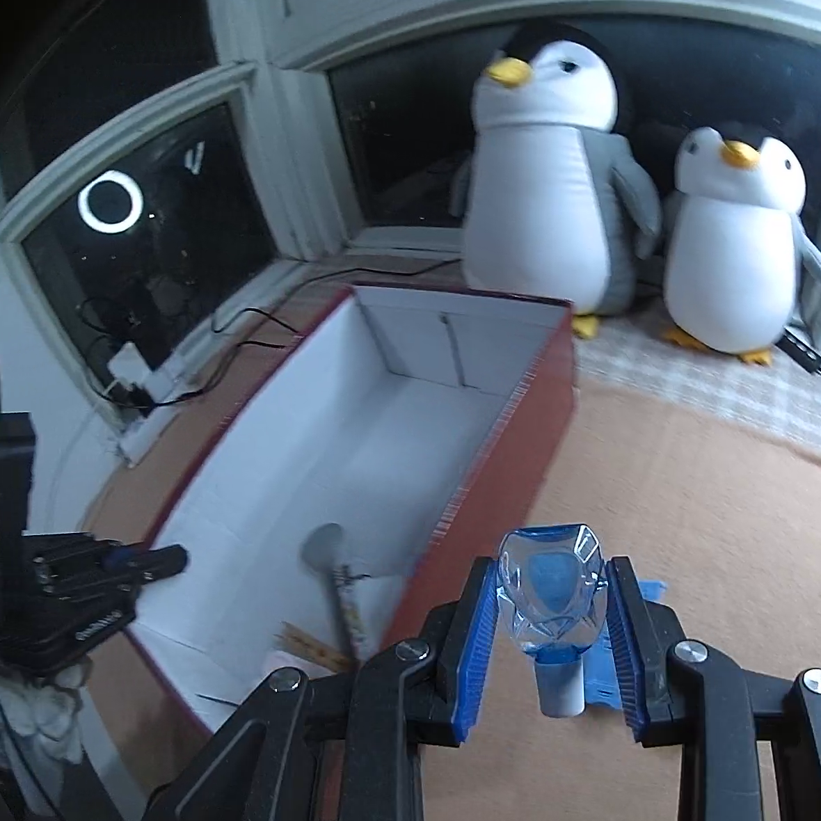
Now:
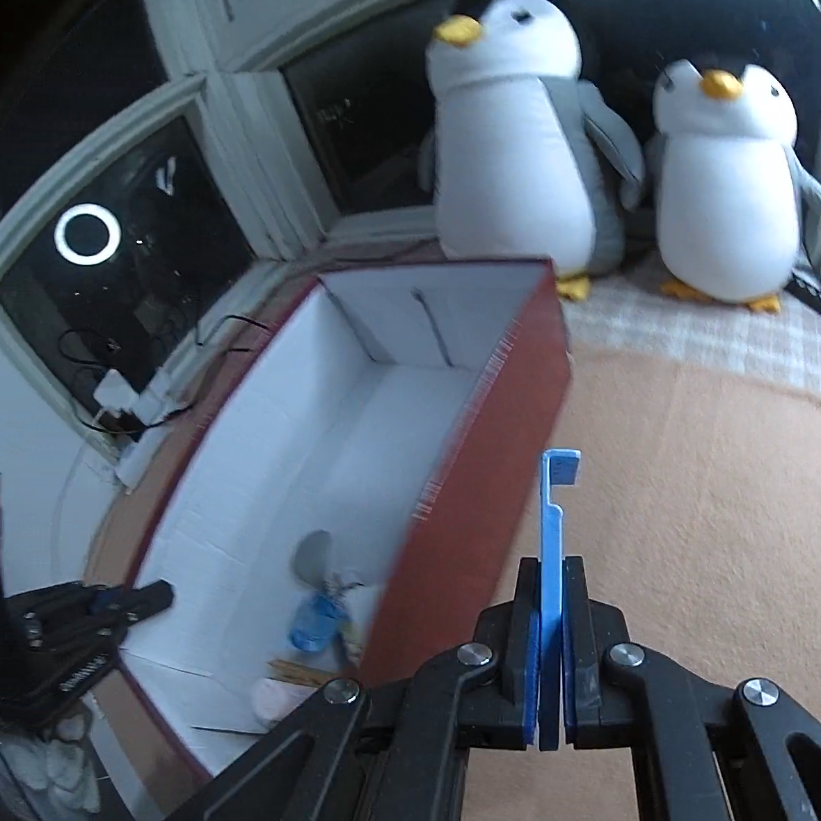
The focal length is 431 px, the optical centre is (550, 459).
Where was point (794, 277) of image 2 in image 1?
[786, 333]
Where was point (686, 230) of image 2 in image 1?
[692, 284]
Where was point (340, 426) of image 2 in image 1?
[355, 429]
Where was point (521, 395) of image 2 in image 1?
[534, 422]
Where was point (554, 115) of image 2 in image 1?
[585, 164]
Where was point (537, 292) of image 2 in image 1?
[557, 331]
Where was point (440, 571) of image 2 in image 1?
[455, 567]
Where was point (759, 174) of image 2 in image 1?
[764, 239]
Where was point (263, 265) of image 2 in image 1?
[284, 263]
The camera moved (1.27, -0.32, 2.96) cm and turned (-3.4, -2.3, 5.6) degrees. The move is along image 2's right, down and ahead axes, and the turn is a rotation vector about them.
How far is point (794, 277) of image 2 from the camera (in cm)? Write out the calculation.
Same point in image 1: (786, 333)
Lens distortion: too large to triangulate
Estimated depth ≈ 33.1 cm
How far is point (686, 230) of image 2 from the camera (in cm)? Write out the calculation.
Same point in image 1: (692, 284)
Lens distortion: too large to triangulate
Estimated depth ≈ 28.3 cm
